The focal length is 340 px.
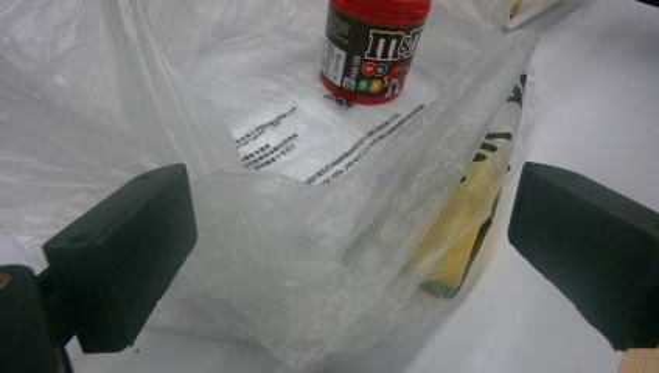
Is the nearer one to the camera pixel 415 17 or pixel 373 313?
pixel 373 313

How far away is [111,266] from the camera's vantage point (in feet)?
0.188

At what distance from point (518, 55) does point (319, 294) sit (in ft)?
0.624

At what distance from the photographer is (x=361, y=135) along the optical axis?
221 mm

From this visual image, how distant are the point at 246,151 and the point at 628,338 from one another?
0.179 meters

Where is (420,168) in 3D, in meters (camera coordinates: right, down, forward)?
(0.038, -0.008, 0.140)

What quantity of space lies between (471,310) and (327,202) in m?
0.095

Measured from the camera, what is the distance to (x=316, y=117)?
227 millimetres

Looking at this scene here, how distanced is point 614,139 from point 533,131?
0.069 metres

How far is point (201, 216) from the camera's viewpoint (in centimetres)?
9.6

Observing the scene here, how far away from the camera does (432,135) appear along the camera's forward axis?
0.147m

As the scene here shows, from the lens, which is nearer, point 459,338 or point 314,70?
point 459,338

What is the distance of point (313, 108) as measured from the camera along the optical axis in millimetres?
233

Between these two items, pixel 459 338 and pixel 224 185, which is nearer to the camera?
pixel 224 185

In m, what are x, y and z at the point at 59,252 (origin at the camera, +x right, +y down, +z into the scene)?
(-0.043, 0.010, 0.054)

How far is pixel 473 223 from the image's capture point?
150mm

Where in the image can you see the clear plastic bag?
(334, 233)

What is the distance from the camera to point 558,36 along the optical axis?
0.384 metres
